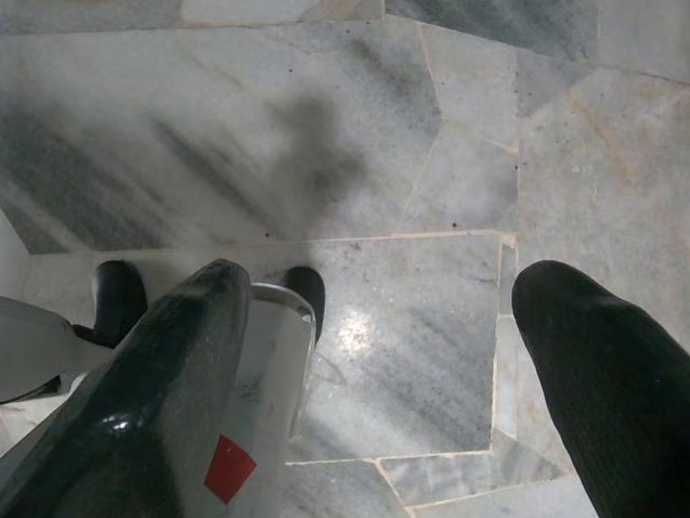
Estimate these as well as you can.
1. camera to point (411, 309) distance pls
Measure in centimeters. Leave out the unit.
64.0
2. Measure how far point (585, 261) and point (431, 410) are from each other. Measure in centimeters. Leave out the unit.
31.1
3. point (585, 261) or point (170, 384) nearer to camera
point (170, 384)
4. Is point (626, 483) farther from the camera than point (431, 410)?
No
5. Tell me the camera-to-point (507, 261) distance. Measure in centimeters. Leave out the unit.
64.0
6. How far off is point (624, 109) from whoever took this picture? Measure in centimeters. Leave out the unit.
64.3
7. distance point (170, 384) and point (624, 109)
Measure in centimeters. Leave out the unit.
76.4
